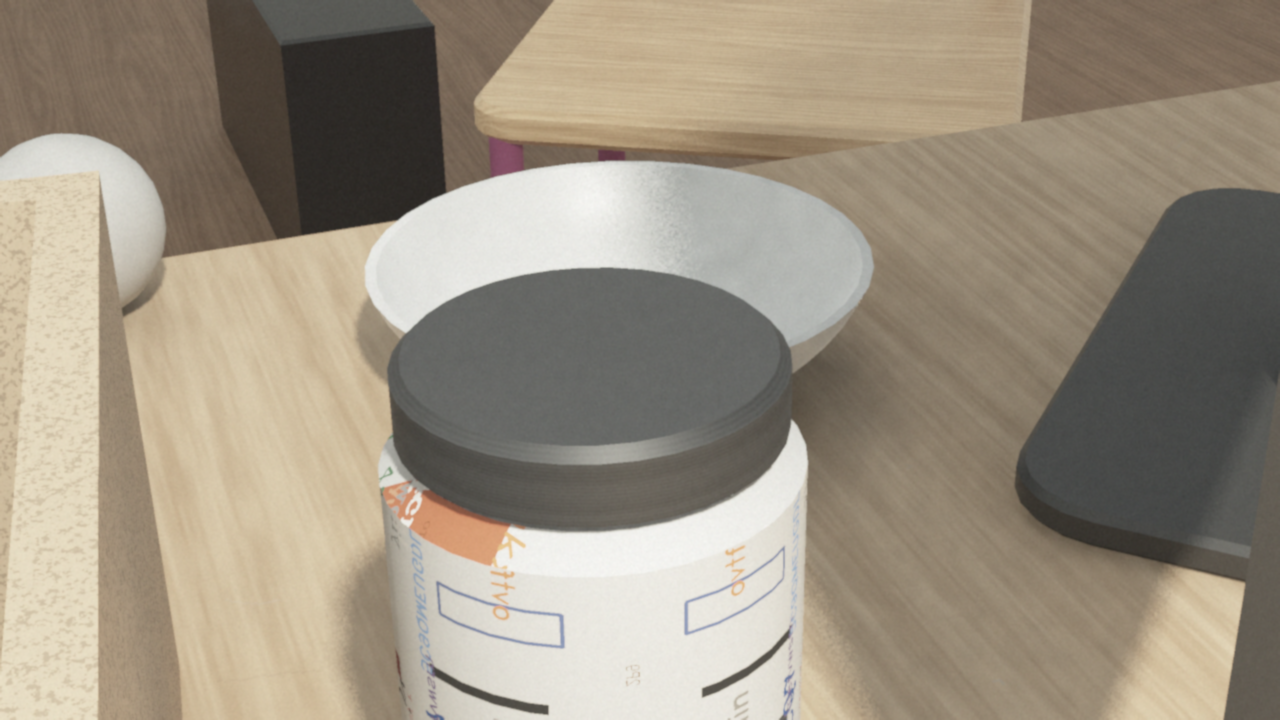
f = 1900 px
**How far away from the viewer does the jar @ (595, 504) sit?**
28.2 centimetres

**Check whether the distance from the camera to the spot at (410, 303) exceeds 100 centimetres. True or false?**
false

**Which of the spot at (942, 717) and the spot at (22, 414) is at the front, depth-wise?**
the spot at (22, 414)

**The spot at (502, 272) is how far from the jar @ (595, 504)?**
30.0 centimetres

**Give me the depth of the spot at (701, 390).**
29.4 centimetres

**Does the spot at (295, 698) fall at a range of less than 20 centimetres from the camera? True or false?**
false

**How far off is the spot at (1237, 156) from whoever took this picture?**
68.1 centimetres

